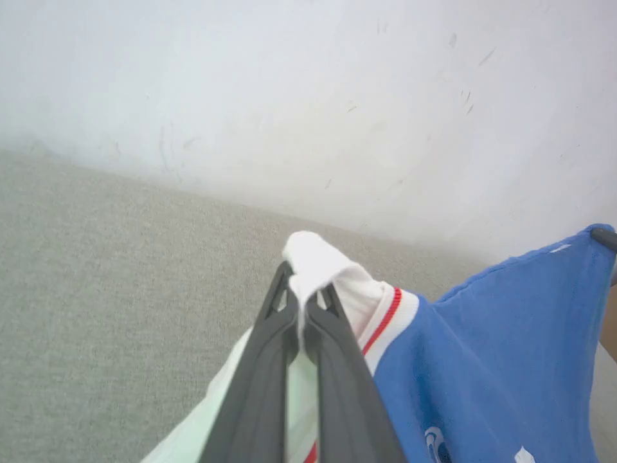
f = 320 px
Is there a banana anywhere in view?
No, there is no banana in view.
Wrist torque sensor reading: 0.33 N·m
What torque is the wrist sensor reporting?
0.33 N·m
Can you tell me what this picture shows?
A dark gripper is pinching a piece of white, red and blue fabric above a grey surface, with a pale scuffed wall behind it.
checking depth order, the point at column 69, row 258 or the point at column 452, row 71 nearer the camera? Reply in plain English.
Between the point at column 69, row 258 and the point at column 452, row 71, the one more in the foreground is the point at column 69, row 258.
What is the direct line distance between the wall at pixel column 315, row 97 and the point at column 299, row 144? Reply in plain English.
Straight-line distance, the wall at pixel column 315, row 97 to the point at column 299, row 144: 7.6 centimetres.
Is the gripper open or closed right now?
Closed on some fabric
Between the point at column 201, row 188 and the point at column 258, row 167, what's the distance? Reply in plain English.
The vector from the point at column 201, row 188 to the point at column 258, row 167 has a length of 10.1 centimetres.
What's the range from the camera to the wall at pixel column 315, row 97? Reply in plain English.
Seen from the camera, the wall at pixel column 315, row 97 lies at a depth of 44.3 centimetres.
